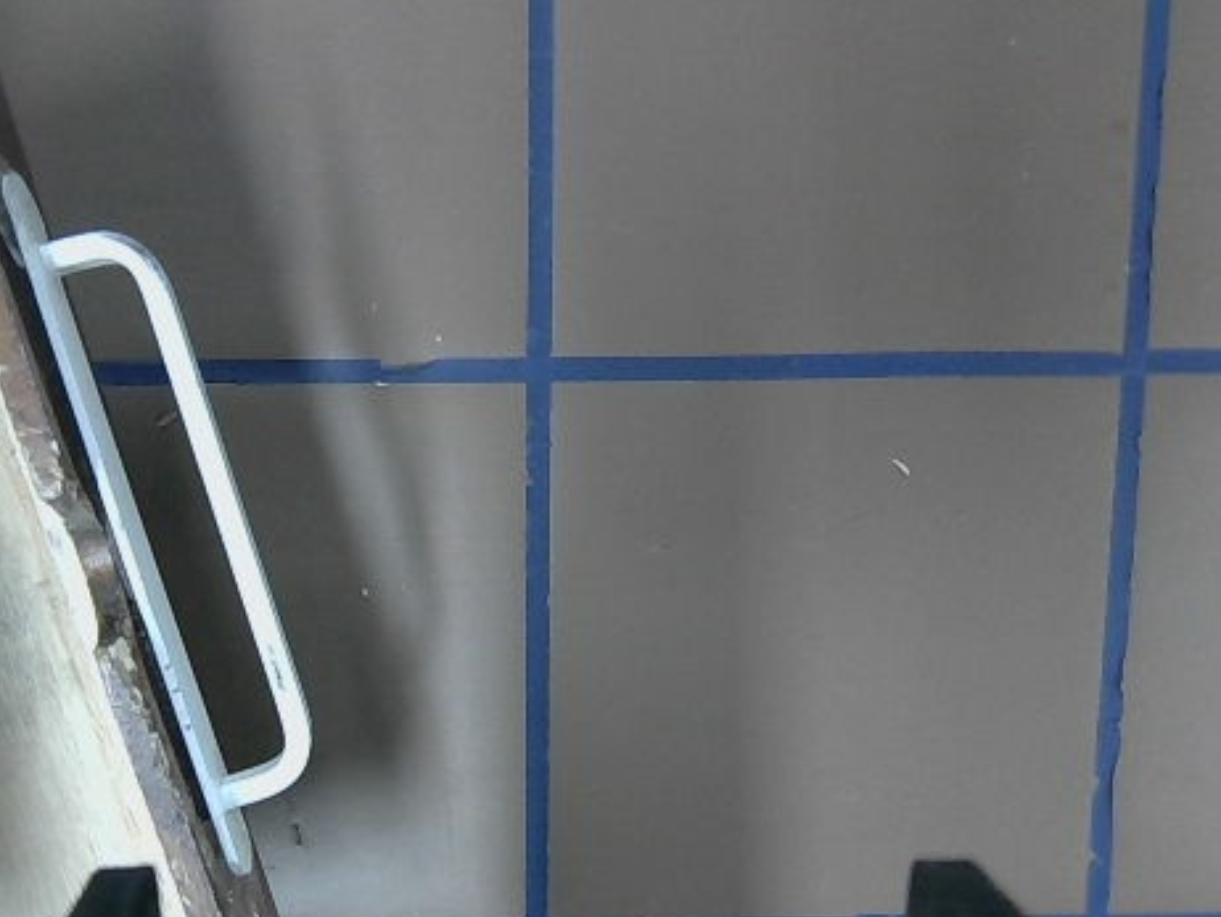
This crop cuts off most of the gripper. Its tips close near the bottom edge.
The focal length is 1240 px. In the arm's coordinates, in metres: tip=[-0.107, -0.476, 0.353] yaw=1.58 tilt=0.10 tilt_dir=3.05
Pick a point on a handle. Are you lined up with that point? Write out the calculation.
Handle: pixel (48, 257)
Going straight down, the gripper lands at: (484, 596)
Offset right in the image ≈ -0.120 m
Offset up in the image ≈ 0.111 m
Image right, in the arm's axes = (cos(yaw), sin(yaw)) = (cos(1.58), sin(1.58)) = (-0.009, 1.000)
Image up, in the arm's axes = (-sin(yaw), cos(yaw)) = (-1.000, -0.009)
Move = offset right · image right + offset up · image up = -0.120 · (-0.009, 1.000) + 0.111 · (-1.000, -0.009) = (-0.110, -0.121) m
Target = tip + move = (-0.107, -0.476) + (-0.110, -0.121) = (-0.217, -0.597) m
Length of the move = √((-0.110)² + (-0.121)²) = 0.164 m
Lined up (within 0.02 m)? 0.164 ≥ 0.02, so no
